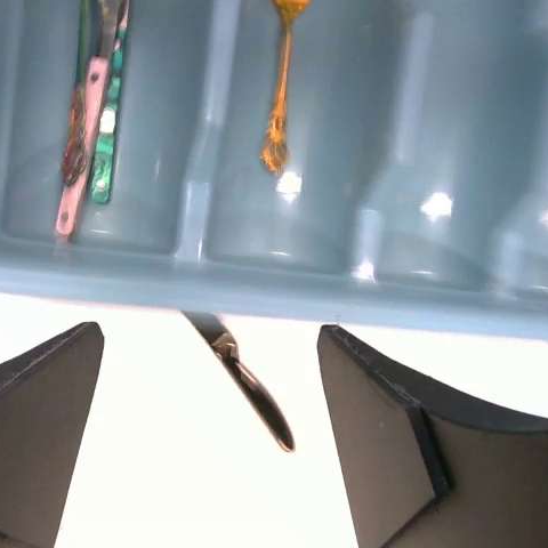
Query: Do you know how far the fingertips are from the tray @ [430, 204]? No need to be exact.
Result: 277mm
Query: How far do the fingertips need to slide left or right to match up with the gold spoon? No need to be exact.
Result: right: 38mm
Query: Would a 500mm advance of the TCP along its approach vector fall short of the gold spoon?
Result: nope
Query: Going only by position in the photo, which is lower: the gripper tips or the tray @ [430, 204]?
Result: the gripper tips
